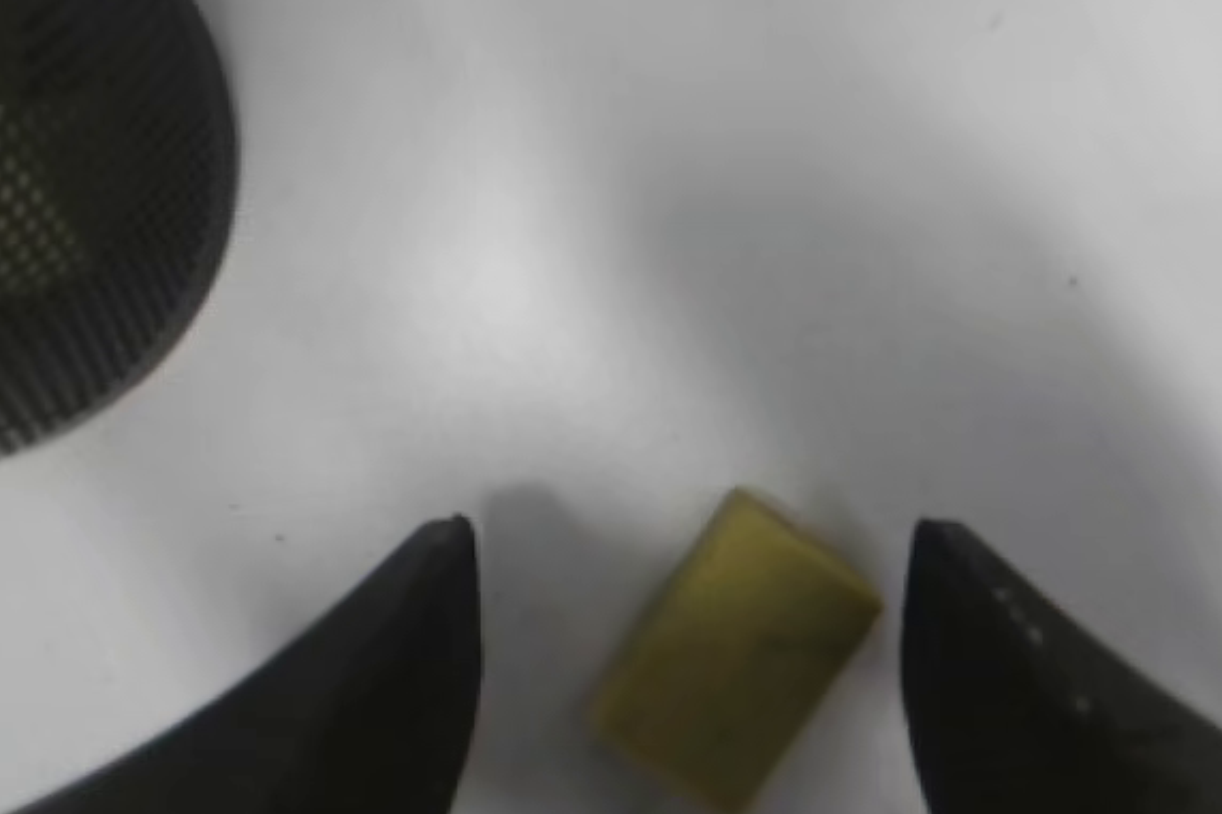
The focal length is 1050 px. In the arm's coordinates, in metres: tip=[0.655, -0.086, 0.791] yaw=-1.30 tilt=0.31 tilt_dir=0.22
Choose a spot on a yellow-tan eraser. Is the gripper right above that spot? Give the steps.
Yellow-tan eraser: pixel (735, 652)
Going straight down, the gripper lands at: (688, 593)
Gap right in the image: about 0.005 m
Gap up in the image: about -0.008 m
Image right, in the arm's axes = (cos(yaw), sin(yaw)) = (cos(-1.30), sin(-1.30)) = (0.267, -0.964)
Image up, in the arm's axes = (-sin(yaw), cos(yaw)) = (0.964, 0.267)
Move = gap right * image right + gap up * image up = 0.005 * (0.267, -0.964) + (-0.008) * (0.964, 0.267) = (-0.006, -0.007) m
New position = tip + move = (0.655, -0.086) + (-0.006, -0.007) = (0.649, -0.093) m
Distance to move = sqrt((-0.006)^2 + (-0.007)^2) = 0.009 m
Lined up (within 0.02 m)? 0.009 < 0.02, so yes
